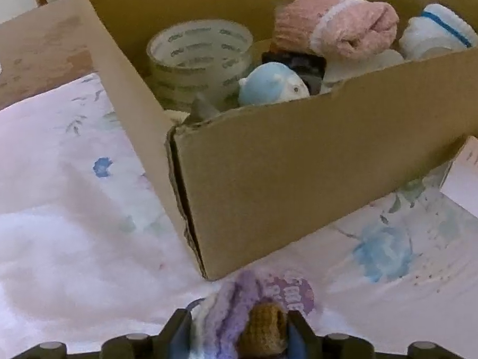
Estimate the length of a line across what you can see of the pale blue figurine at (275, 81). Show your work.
Physical size ~ 4.0 cm
Edge pixels: (240, 87), (300, 78)
Size in the image = sqrt((300 - 240)**2 + (87 - 78)**2) = 61 px
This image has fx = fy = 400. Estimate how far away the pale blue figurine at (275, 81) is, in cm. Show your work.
Depth = focal length * physical size / size in the image = 400 * 4.0 / 61 = 26.2 cm
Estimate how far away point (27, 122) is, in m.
0.30
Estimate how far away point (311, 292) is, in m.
0.20
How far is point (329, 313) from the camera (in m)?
0.20
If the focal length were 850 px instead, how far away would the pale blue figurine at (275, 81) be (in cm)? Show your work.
Depth = focal length * physical size / size in the image = 850 * 4.0 / 61 = 55.7 cm
